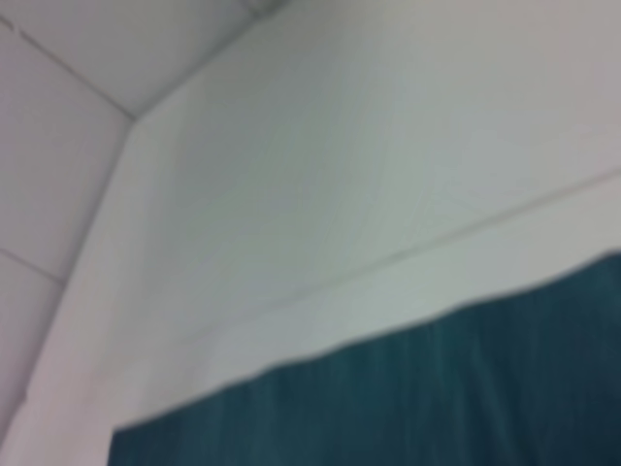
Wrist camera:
Next, the distance between the surface at (91, 413) and the surface at (72, 451). Answer in centimeters. No need to be exact. Just the number.

5

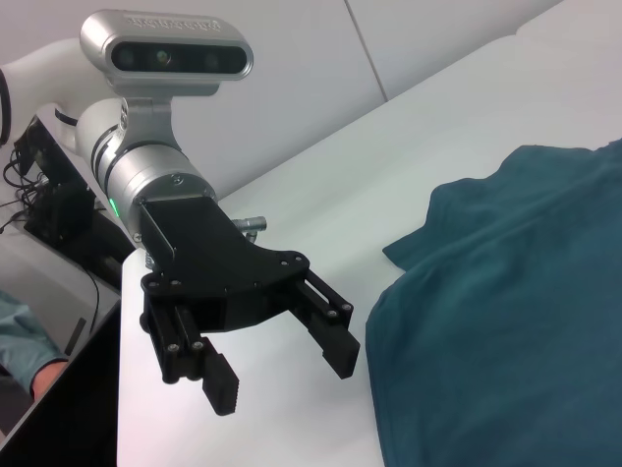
Next, the distance between the surface at (520, 346) and the surface at (456, 189). Answer in centimeters. No need to be exact. Just the number.

21

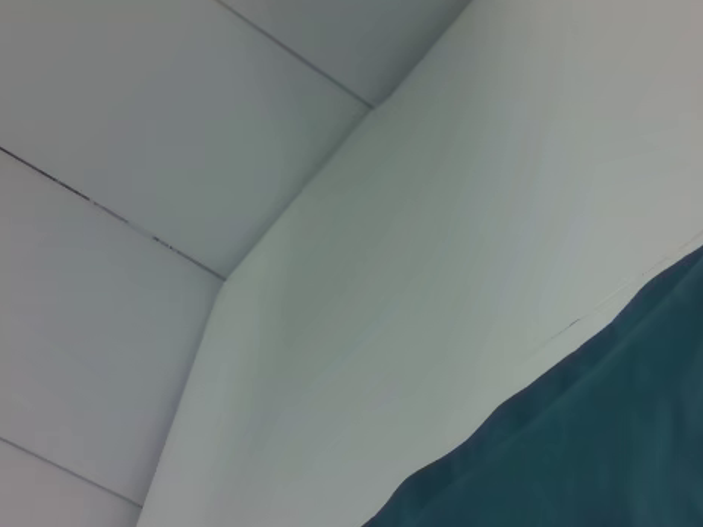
Next, the distance between the surface at (510, 137) and the surface at (246, 380). Answer in centimeters. No need to be exact. Just the number.

42

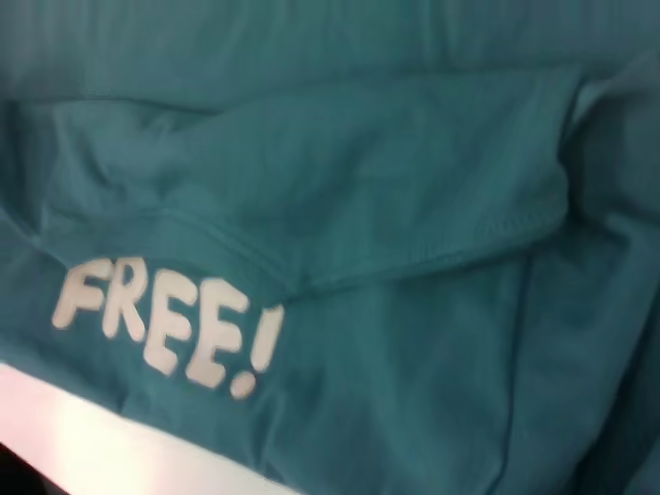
Next, the distance between the surface at (32, 21) and the surface at (289, 189). Answer in centimeters. No need to be exact. Just the number.

28

